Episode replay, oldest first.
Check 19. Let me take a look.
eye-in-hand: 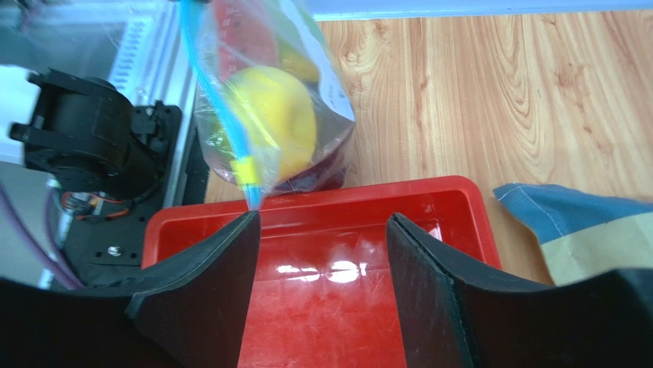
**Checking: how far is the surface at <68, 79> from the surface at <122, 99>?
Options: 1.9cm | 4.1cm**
4.1cm

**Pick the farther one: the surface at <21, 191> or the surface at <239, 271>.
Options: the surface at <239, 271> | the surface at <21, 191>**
the surface at <21, 191>

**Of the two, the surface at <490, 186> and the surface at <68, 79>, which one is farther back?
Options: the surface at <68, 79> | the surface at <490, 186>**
the surface at <490, 186>

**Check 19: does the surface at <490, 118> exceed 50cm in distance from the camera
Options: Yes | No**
No

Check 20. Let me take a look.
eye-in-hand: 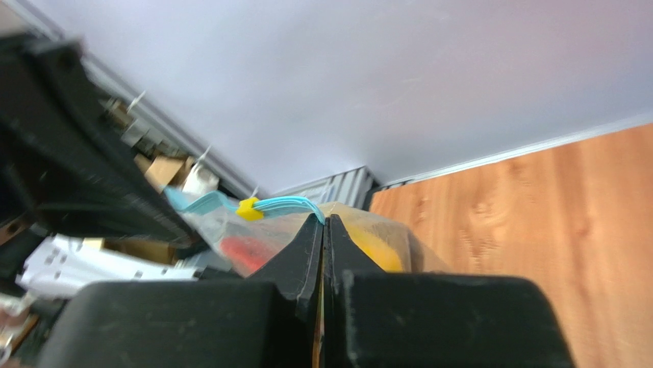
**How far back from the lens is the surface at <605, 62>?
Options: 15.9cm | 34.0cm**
34.0cm

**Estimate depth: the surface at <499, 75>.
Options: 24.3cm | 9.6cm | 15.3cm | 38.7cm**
38.7cm

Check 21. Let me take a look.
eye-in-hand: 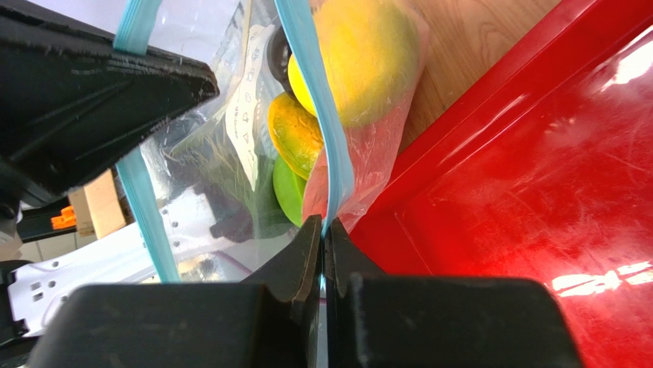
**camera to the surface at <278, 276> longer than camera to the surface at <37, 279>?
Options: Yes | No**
No

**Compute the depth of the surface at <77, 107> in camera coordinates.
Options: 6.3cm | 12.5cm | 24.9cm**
12.5cm

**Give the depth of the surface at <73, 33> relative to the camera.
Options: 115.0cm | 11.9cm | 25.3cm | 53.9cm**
11.9cm

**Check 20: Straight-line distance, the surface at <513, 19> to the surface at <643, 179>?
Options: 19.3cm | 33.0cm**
19.3cm

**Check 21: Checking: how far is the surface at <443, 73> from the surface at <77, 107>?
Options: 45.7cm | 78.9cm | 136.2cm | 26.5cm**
26.5cm

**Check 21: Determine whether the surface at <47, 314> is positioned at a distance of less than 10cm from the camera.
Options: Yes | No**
No

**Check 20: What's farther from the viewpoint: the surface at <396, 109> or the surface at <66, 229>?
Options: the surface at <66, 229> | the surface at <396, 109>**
the surface at <396, 109>

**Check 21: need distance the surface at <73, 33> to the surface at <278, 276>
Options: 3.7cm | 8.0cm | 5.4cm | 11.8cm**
11.8cm

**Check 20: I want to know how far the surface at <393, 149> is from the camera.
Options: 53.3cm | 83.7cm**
53.3cm

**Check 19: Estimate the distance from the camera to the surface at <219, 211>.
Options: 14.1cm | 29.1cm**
29.1cm

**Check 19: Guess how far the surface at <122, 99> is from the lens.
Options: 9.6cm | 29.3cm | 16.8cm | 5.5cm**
29.3cm

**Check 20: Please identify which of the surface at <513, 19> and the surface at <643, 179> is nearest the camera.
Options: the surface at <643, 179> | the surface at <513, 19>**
the surface at <643, 179>

